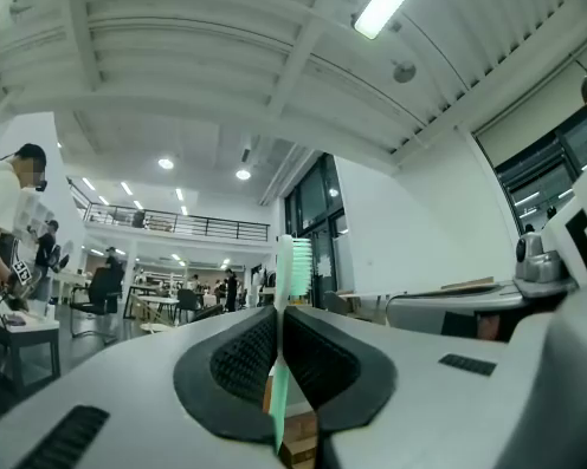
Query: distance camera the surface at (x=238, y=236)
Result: That's 690.0cm.
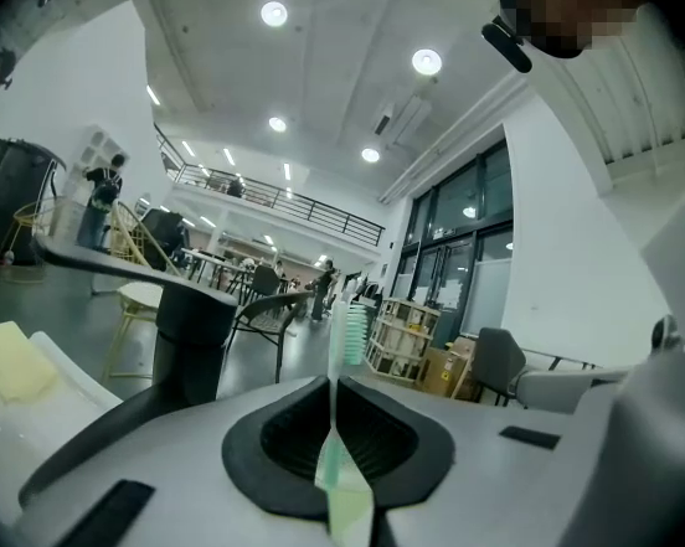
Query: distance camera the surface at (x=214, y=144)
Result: That's 521.0cm.
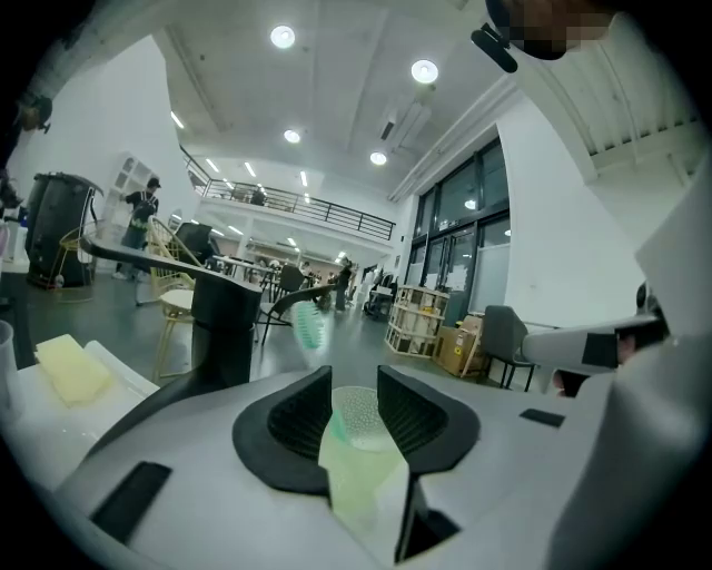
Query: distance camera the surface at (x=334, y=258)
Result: That's 723.5cm.
